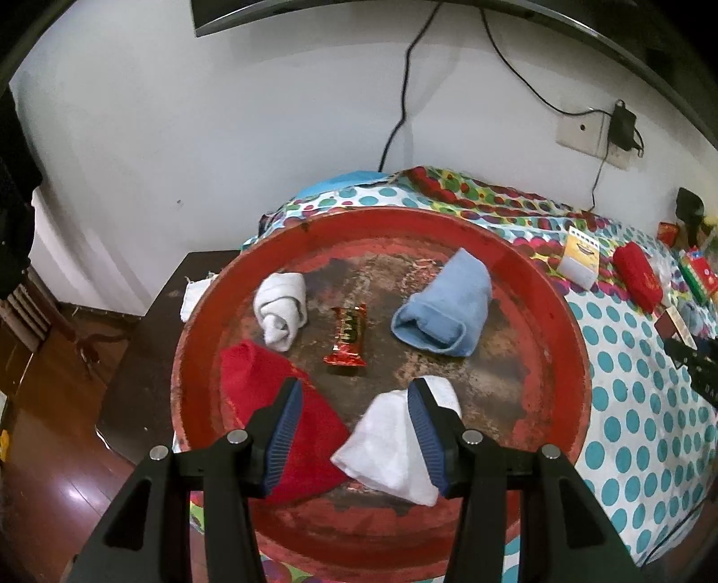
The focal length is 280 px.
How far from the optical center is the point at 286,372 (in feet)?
0.532

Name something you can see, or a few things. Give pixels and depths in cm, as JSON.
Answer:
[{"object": "red tray", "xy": [557, 359], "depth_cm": 18.3}]

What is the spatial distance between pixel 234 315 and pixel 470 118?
16.18 inches

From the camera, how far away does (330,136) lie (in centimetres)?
37.0

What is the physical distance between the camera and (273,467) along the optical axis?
0.235 feet

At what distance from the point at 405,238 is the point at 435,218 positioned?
45 mm

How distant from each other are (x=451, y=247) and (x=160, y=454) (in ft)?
0.982

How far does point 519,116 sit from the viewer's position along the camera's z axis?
280 millimetres

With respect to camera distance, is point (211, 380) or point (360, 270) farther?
point (360, 270)

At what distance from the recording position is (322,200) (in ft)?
1.111

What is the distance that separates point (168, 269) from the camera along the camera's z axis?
68.3 centimetres

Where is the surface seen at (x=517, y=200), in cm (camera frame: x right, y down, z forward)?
(26.4, -17.6, 36.3)

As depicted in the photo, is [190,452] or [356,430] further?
[356,430]

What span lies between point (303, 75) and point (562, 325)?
45.2 cm

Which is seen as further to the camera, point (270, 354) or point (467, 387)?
point (467, 387)

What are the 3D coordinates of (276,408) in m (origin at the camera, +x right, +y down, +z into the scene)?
(-0.028, 0.035, 0.091)

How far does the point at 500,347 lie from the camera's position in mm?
207

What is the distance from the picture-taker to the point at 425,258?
0.935 feet
